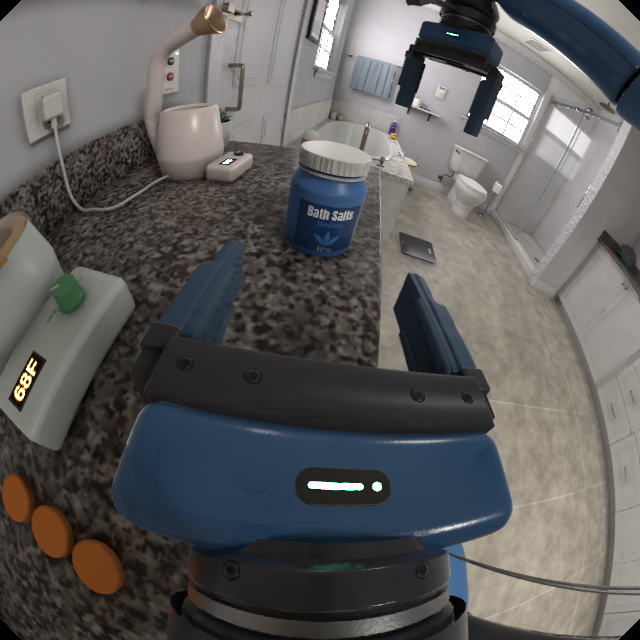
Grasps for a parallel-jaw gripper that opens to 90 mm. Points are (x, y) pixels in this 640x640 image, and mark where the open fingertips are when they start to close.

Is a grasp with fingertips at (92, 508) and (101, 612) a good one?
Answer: Yes

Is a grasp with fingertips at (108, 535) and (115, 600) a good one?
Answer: Yes

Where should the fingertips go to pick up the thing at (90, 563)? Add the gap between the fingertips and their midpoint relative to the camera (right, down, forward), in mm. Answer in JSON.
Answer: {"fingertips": [[95, 528], [107, 601]], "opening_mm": 57, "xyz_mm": [-142, 160, 71]}

